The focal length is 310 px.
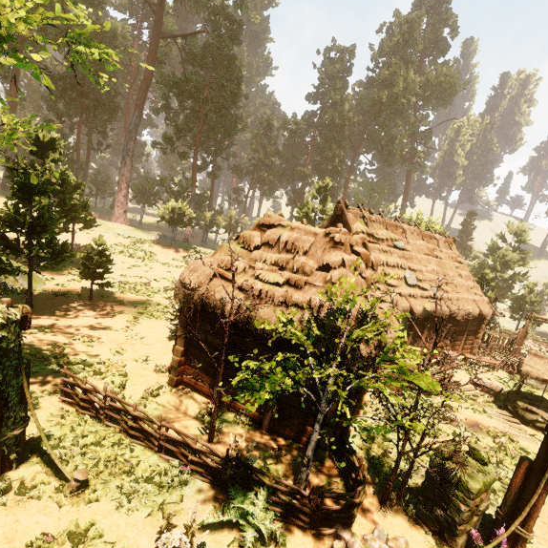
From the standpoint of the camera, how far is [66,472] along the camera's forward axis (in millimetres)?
6393

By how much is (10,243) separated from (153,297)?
25.7 feet

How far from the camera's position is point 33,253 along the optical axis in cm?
1328

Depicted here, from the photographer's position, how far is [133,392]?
34.2 feet

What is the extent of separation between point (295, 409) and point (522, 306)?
36.3 meters

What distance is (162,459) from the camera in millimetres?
7596

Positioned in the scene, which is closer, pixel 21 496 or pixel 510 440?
pixel 21 496

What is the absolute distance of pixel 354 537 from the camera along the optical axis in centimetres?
615

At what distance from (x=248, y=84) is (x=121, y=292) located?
75690 mm

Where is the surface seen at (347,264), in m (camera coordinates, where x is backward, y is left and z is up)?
(-8.97, -2.18, 0.26)

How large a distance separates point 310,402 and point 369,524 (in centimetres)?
306

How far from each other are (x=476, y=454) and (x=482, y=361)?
14856 millimetres

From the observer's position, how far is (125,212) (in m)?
39.7

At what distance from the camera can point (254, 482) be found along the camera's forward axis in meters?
6.76

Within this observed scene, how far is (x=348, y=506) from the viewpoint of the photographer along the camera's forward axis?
6371 mm

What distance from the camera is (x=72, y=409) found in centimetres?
887

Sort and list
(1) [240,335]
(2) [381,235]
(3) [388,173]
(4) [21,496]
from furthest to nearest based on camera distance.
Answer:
(3) [388,173] > (2) [381,235] > (1) [240,335] > (4) [21,496]

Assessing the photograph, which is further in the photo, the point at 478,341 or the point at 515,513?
the point at 478,341

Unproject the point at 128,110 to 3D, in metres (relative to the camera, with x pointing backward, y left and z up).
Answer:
(-53.29, 24.39, 27.54)

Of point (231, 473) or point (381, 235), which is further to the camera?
point (381, 235)

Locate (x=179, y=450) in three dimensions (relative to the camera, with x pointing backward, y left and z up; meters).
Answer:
(-7.41, 2.27, -4.29)

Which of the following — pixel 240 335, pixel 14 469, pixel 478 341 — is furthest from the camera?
pixel 478 341

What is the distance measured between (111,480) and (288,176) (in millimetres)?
55949
